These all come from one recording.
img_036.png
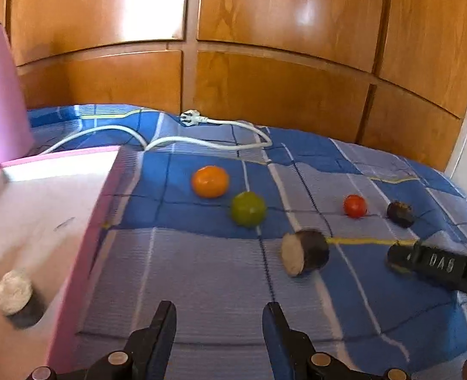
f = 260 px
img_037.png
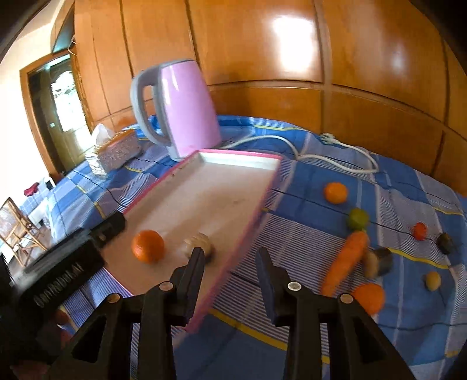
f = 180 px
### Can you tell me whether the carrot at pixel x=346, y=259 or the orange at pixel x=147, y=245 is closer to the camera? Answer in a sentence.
Between the carrot at pixel x=346, y=259 and the orange at pixel x=147, y=245, the one more in the foreground is the carrot.

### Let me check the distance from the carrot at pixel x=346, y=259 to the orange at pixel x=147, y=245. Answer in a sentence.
As the crow flies, the carrot at pixel x=346, y=259 to the orange at pixel x=147, y=245 is 21.8 cm.

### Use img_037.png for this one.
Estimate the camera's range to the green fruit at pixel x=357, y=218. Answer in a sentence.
Along the camera's viewing axis, the green fruit at pixel x=357, y=218 is 19.1 cm out.

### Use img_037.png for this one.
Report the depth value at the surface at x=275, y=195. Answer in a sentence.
The range from the camera to the surface at x=275, y=195 is 27.6 cm.

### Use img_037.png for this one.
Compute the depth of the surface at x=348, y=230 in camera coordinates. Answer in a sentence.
The surface at x=348, y=230 appears at a camera distance of 20.6 cm.

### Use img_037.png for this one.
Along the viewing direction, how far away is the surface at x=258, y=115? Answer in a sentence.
The distance between the camera and the surface at x=258, y=115 comes out to 48.4 cm.

